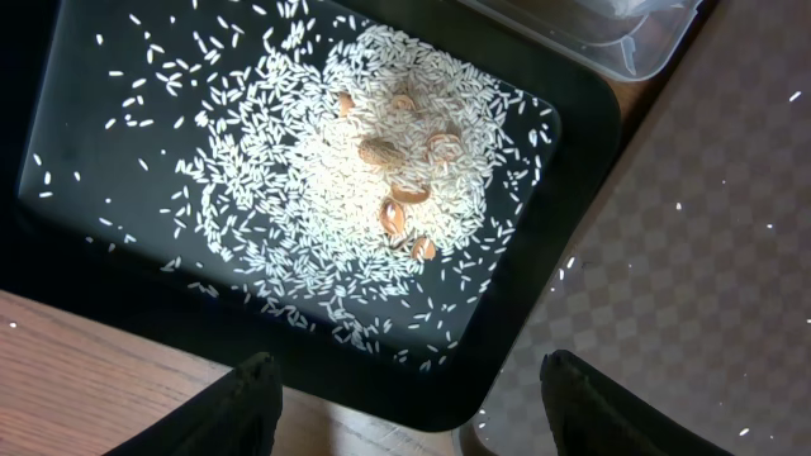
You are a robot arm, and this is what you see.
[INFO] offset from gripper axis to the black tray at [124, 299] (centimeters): 14 left and 5 down
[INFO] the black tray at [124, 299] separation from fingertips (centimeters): 18
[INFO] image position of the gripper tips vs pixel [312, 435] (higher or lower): higher
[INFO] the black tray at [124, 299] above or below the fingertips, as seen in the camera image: above
